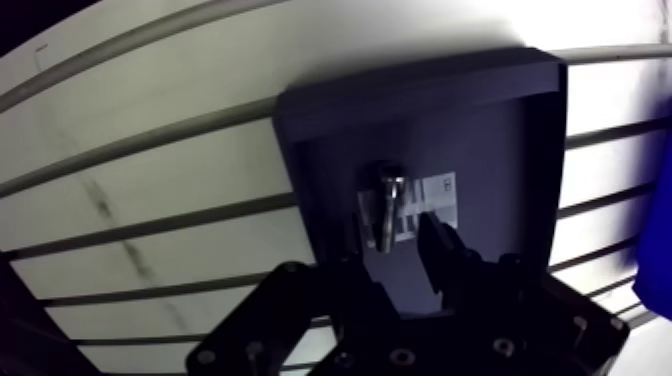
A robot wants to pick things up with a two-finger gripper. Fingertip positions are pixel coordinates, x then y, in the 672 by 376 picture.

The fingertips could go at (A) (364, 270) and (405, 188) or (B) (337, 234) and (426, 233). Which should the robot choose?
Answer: B

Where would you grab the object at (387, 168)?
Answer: [[372, 253], [407, 141]]

